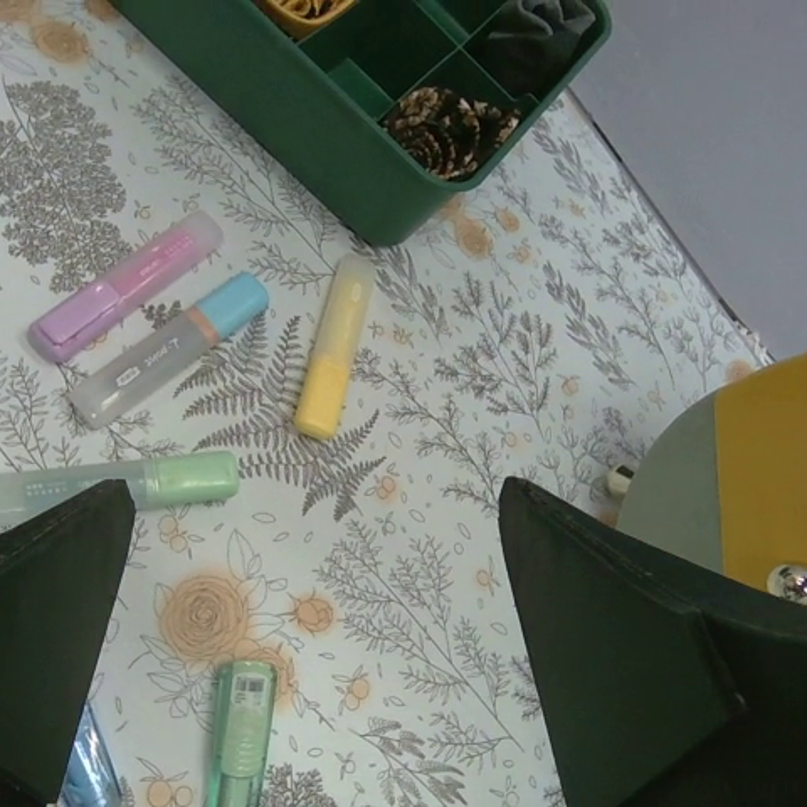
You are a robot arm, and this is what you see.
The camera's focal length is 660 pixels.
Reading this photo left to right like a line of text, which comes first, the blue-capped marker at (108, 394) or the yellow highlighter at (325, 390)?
The blue-capped marker
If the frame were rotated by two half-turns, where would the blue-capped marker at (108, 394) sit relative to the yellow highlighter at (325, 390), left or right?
Left
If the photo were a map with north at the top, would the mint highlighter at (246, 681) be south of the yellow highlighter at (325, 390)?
Yes
